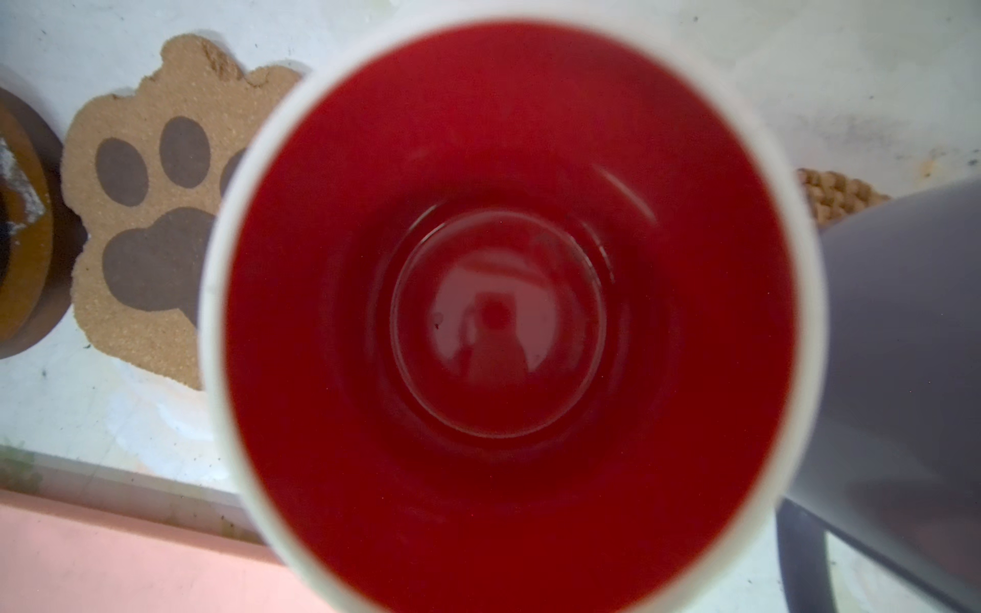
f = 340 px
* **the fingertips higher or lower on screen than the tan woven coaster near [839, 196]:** lower
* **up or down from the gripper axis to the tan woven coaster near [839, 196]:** up
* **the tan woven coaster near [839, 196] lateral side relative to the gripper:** right
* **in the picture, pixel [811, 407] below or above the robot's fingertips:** above
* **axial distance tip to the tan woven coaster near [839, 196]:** 67 millimetres
